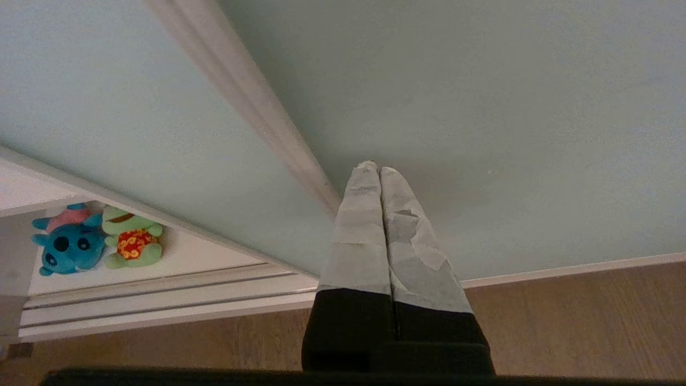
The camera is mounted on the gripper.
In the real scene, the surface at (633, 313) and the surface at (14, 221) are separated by 146cm, point to point.
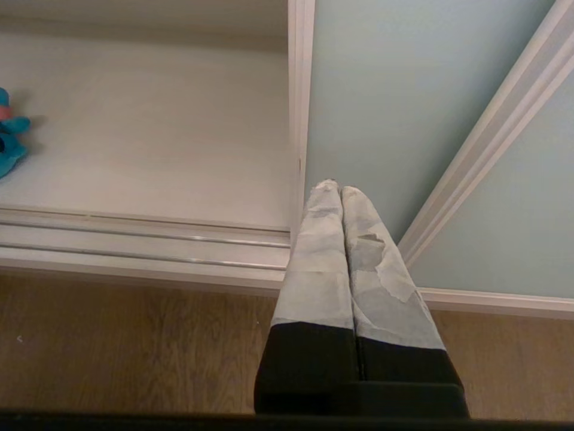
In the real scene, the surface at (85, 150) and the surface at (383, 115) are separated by 65cm, point to point.
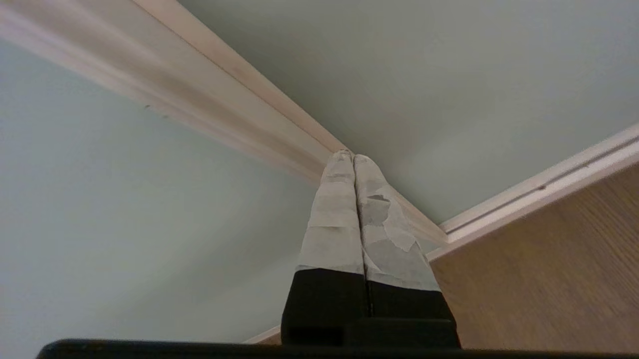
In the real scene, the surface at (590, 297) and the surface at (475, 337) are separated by 24cm, point to point.
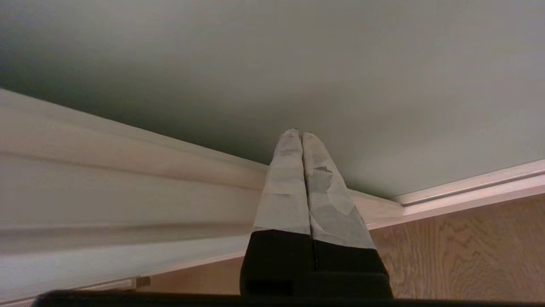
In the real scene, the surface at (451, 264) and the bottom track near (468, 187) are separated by 18cm, point to point.
